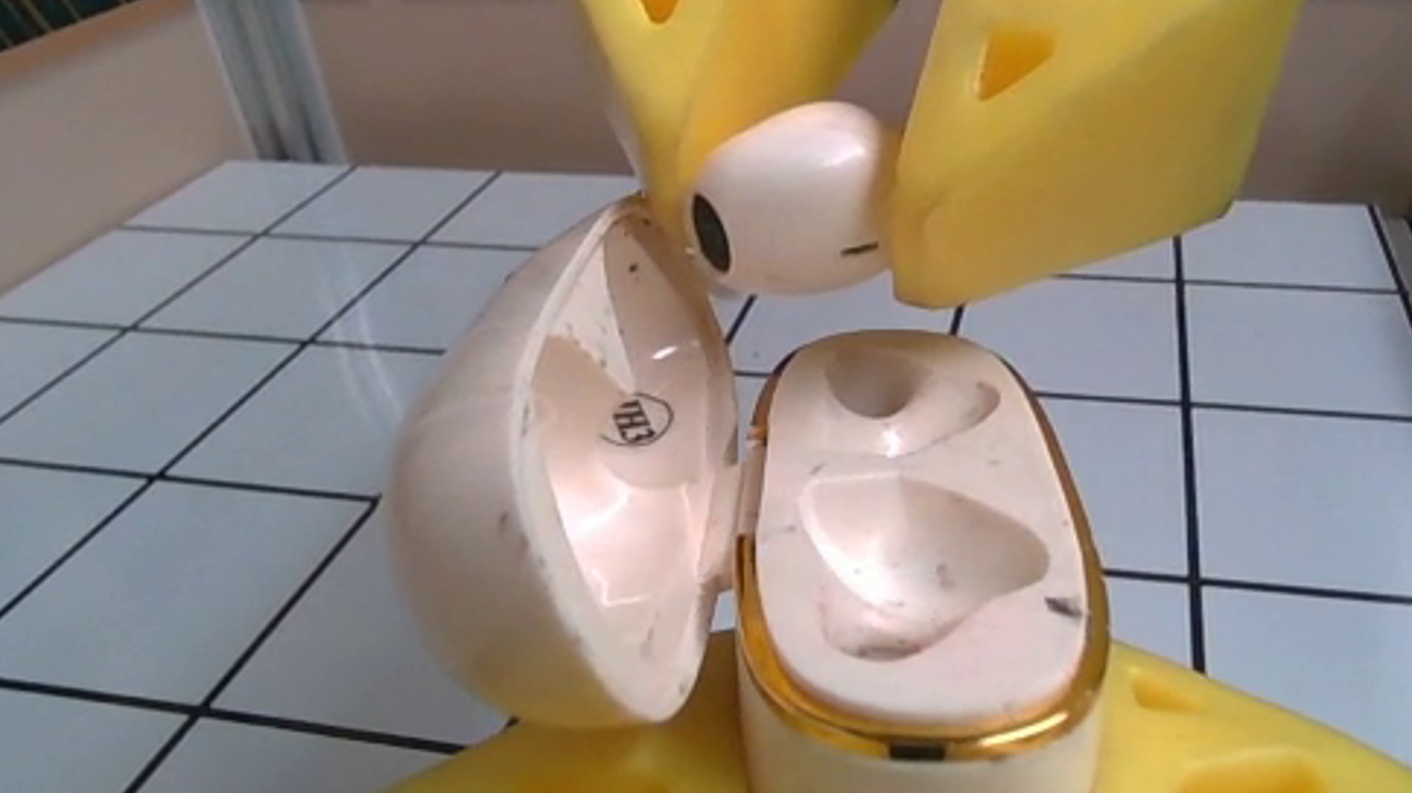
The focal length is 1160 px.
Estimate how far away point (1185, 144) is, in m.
0.09
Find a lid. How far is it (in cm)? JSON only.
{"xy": [564, 473], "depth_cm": 6.6}
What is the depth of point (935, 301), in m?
0.09
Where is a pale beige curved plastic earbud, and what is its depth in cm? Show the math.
Pixel: (789, 196)
Endpoints: (692, 198), (885, 198)
Size in the image = 885 - 692 = 193 px
True size ~ 1.4 cm
Distance from the camera = focal length * true size / size in the image = 1160 * 1.4 / 193 = 8.4 cm
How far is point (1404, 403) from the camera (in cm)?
45.6
